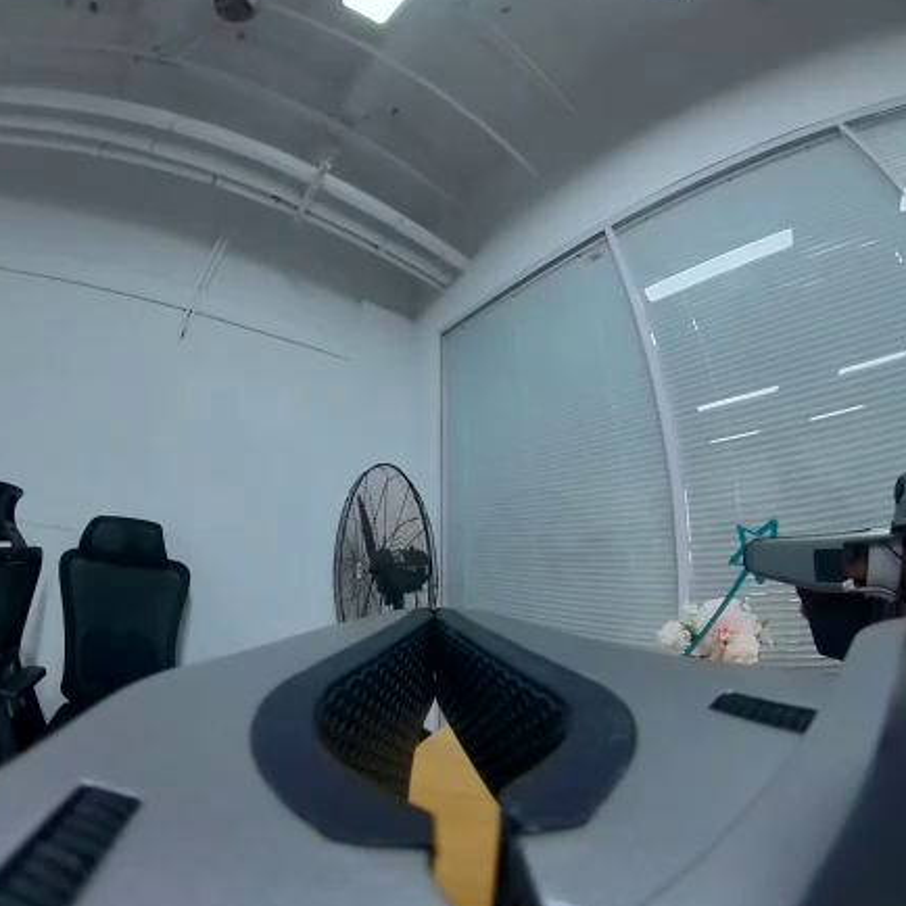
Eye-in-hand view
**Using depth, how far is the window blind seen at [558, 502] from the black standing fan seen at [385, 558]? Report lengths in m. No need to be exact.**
0.69 metres

